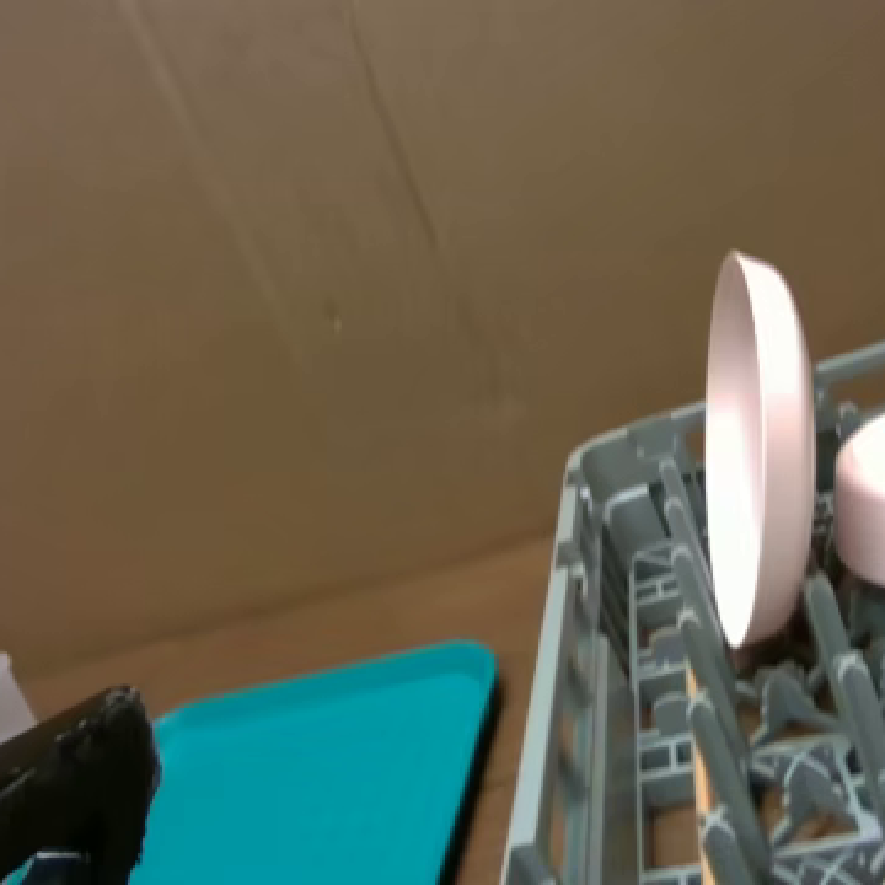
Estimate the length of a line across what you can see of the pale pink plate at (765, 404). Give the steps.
Real size: about 15.7 cm
Opposite edges: (752, 258), (766, 634)
Size in pixels = sqrt((766 - 752)^2 + (634 - 258)^2) = 376 px
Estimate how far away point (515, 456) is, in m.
0.65
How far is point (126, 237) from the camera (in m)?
0.62
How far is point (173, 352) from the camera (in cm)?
65.2
